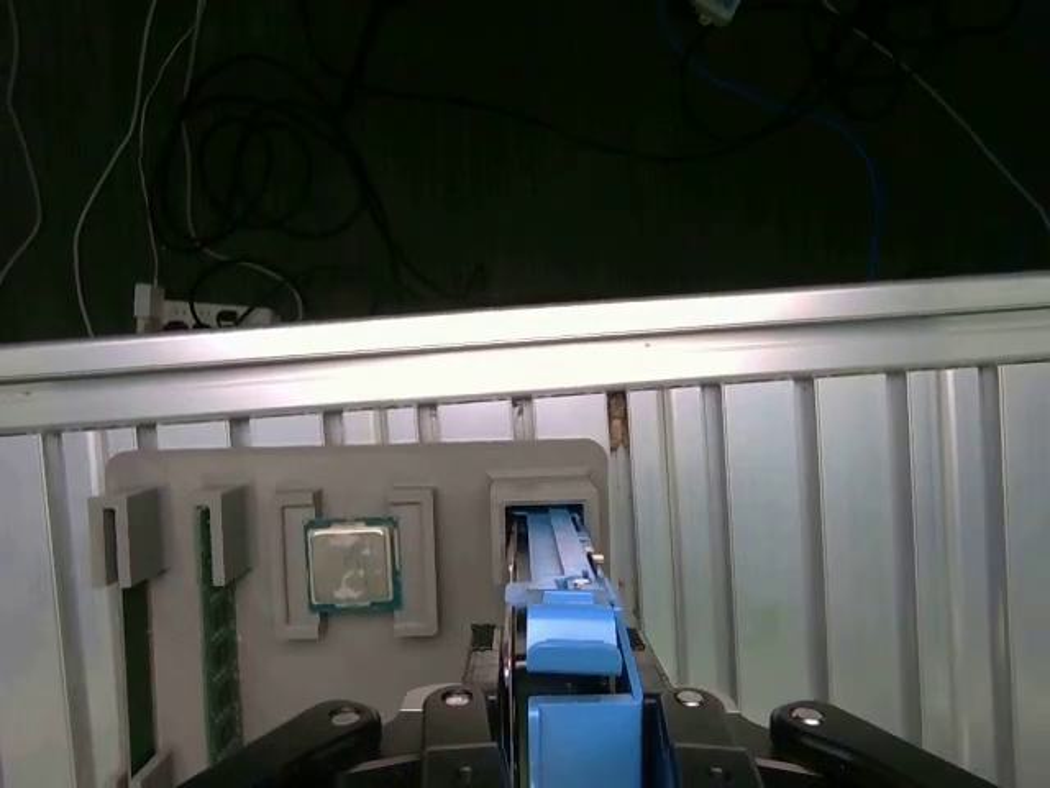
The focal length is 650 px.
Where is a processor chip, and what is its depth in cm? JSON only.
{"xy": [351, 554], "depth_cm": 25.5}
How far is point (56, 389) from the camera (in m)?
0.272
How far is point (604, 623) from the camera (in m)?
0.123
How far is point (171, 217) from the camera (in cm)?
110.3
